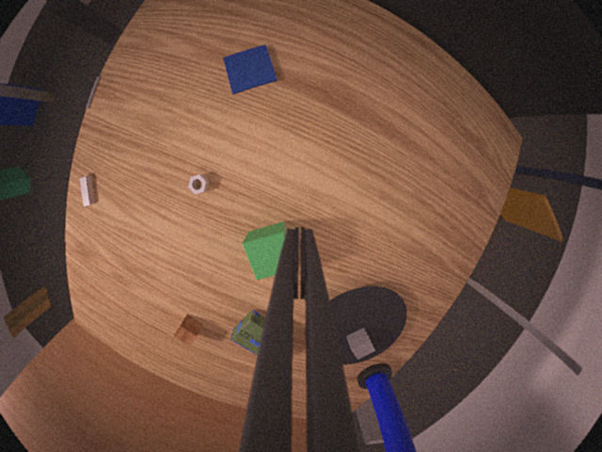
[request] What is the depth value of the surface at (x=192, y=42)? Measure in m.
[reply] 0.237
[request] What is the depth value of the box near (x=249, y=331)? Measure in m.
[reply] 0.337
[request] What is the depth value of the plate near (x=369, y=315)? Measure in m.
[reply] 0.379
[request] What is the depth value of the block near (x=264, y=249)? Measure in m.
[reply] 0.276
